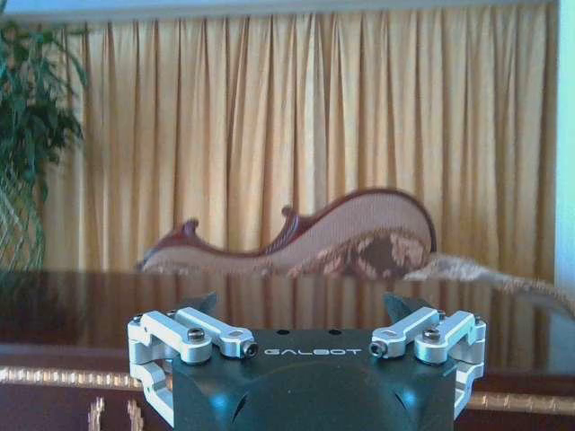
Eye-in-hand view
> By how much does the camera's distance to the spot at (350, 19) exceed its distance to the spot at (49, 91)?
Taking the spot at (49, 91) as the reference, the spot at (350, 19) is farther away by 1.3 ft.
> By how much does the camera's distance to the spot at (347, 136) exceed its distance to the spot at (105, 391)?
Taking the spot at (105, 391) as the reference, the spot at (347, 136) is farther away by 6.8 ft.
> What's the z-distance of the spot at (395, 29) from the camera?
Seen from the camera, the spot at (395, 29) lies at a depth of 8.1 ft.
